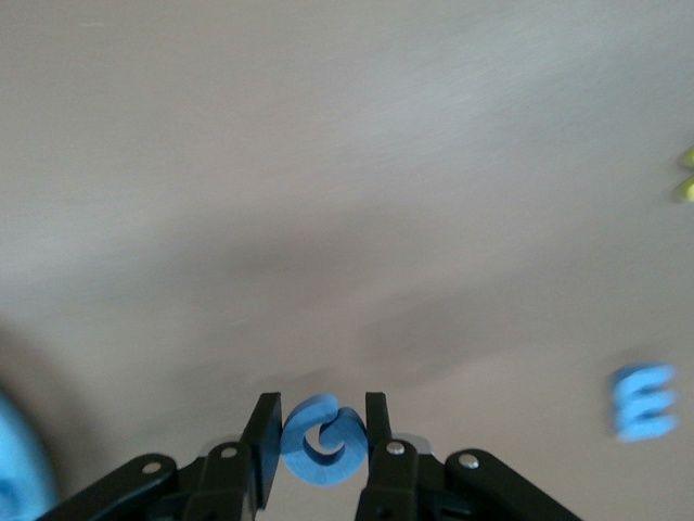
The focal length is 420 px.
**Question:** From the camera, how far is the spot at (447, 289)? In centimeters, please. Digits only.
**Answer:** 20.6

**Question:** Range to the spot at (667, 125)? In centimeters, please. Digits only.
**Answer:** 19.2

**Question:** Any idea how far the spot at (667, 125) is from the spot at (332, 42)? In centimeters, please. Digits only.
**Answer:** 15.8

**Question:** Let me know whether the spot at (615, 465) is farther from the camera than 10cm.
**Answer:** Yes

